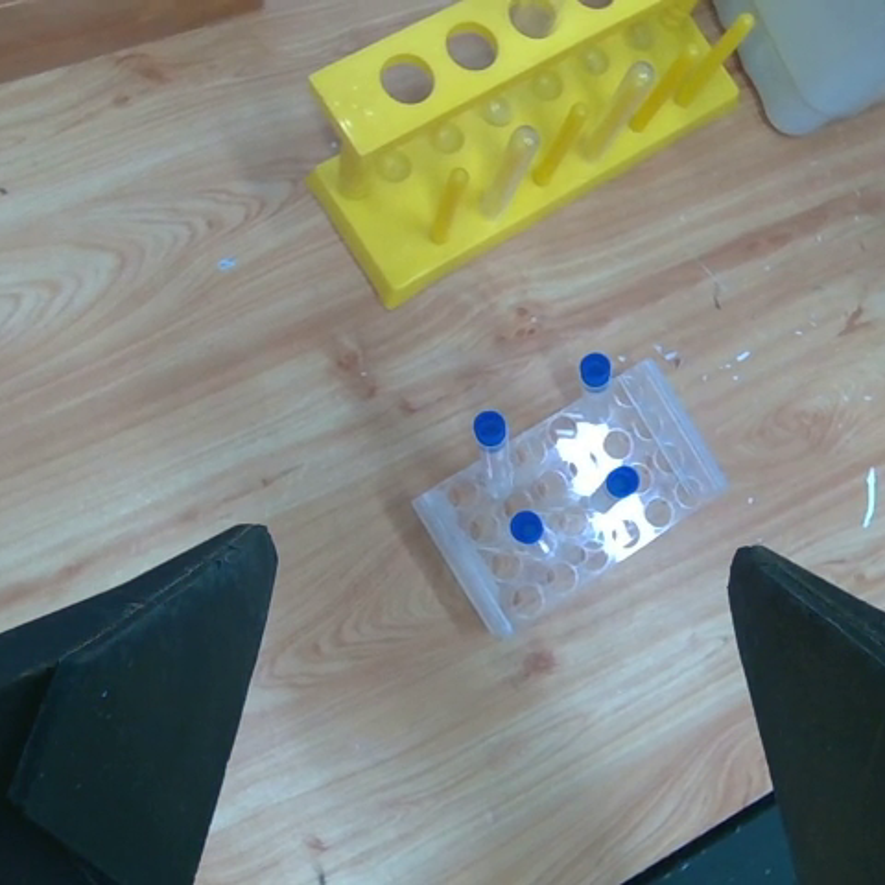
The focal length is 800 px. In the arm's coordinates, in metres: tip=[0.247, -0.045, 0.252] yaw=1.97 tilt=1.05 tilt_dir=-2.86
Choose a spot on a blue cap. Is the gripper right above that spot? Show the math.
Blue cap: pixel (528, 530)
Going straight down, the gripper lands at: (407, 569)
Gap right in the picture ≈ 0.042 m
Gap up in the picture ≈ 0.015 m
Picture right, in the arm's axes = (cos(yaw), sin(yaw)) = (cos(1.97), sin(1.97)) = (-0.389, 0.921)
Picture up, in the arm's axes = (-sin(yaw), cos(yaw)) = (-0.921, -0.389)
Move = gap right · picture right + gap up · picture up = 0.042 · (-0.389, 0.921) + 0.015 · (-0.921, -0.389) = (-0.030, 0.033) m
Target = tip + move = (0.247, -0.045) + (-0.030, 0.033) = (0.217, -0.012) m
Length of the move = √((-0.030)² + 0.033²) = 0.045 m
Lined up (within 0.02 m)? 0.045 ≥ 0.02, so no
